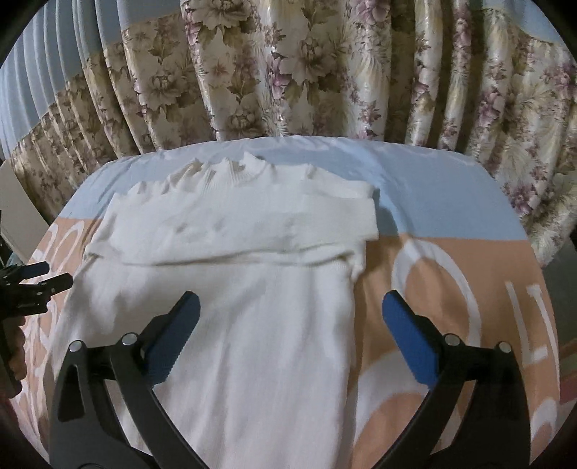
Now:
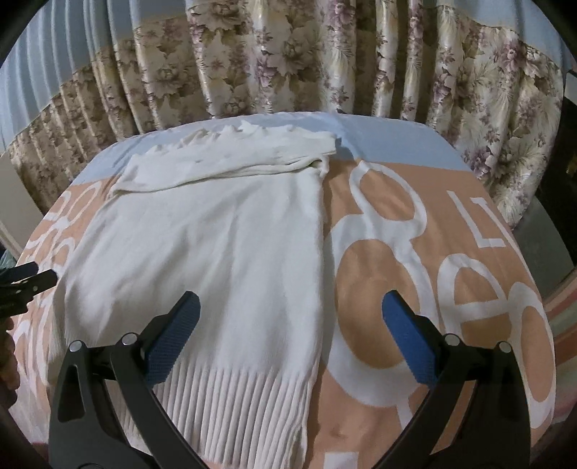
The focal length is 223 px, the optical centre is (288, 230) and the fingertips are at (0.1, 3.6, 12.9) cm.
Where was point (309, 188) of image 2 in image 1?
[336, 303]
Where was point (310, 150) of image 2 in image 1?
[339, 227]
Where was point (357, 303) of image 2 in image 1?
out of view
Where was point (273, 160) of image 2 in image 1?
[283, 243]
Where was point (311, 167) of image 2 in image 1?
[339, 261]
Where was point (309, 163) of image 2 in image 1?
[337, 255]
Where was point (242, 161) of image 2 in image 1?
[239, 241]
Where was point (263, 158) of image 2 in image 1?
[268, 238]
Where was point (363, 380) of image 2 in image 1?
out of view
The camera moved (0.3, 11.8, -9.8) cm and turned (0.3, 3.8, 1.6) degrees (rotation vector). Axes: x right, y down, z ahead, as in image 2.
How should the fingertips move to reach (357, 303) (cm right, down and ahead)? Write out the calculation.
In image 1: out of view, so can't triangulate
Depth ≈ 18.2 cm
Right of the camera ≈ 6.1 cm
Down from the camera ≈ 6.4 cm
Offset = (right, down, depth) - fingertips = (6.1, 6.4, 18.2) - (0.1, 3.6, 12.9) = (6.0, 2.8, 5.3) cm
Would closing now pinch that exact spot? no
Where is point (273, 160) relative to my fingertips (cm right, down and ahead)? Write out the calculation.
In image 1: (283, 243)
Lens distortion: small
Without the rotation = (283, 243) rotated by (-0.3, -3.8, -1.6) degrees = (269, 245)
Shift in y = 245 - 160 = 85 px
Pixels from centre = 245 - 230 = 15 px
Depth = (focal length * move down - pixels from centre * move ahead) / shift = (223 * 11.8 - 15 * (-9.8)) / 85 = (2631.4 - (-147)) / 85 = 2778.4 / 85 = 32.7 cm
Right of the camera ≈ -2.3 cm
Down from the camera ≈ -10.6 cm
Offset = (right, down, depth) - fingertips = (-2.3, -10.6, 32.7) - (0.1, 3.6, 12.9) = (-2.4, -14.2, 19.8) cm
Would closing now pinch that exact spot? no
